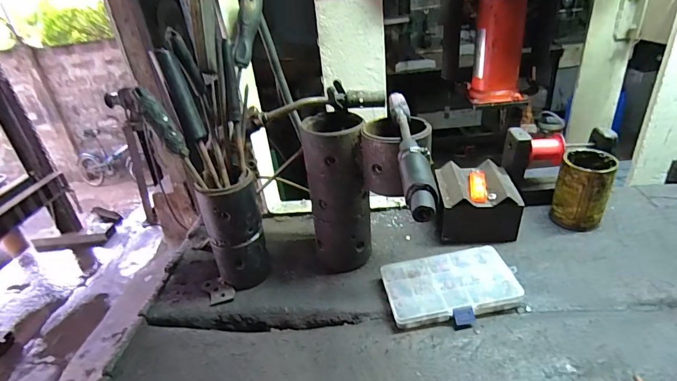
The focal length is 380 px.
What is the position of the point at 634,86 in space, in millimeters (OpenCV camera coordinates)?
(790, -277, 1013)

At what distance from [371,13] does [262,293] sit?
53.6 cm

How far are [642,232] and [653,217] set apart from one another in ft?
0.180

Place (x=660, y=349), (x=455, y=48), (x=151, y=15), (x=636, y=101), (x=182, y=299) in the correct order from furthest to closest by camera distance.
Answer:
(x=151, y=15) > (x=636, y=101) > (x=455, y=48) > (x=182, y=299) > (x=660, y=349)

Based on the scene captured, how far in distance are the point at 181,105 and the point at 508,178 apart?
523 mm

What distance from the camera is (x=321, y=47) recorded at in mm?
753

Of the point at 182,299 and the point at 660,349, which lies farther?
the point at 182,299

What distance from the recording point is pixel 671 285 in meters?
0.517

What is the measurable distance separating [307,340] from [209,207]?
0.224 metres

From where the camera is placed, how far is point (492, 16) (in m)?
0.810

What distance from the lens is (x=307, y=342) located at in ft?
1.654

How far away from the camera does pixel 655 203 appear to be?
680 millimetres

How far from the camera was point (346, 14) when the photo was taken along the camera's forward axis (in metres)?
0.715

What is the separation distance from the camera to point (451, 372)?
446mm

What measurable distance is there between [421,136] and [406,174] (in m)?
0.104

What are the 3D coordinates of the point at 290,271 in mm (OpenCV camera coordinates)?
(-77, 130, 610)

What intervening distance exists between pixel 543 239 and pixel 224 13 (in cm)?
60.6

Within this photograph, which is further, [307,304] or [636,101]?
[636,101]

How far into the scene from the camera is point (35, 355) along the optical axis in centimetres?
193.8

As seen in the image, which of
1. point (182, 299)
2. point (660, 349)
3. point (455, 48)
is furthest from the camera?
point (455, 48)

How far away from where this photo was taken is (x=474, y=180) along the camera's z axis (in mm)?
632

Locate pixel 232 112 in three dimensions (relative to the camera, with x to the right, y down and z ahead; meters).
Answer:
(-0.147, -0.109, 0.528)

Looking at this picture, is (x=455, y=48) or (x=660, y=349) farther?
(x=455, y=48)
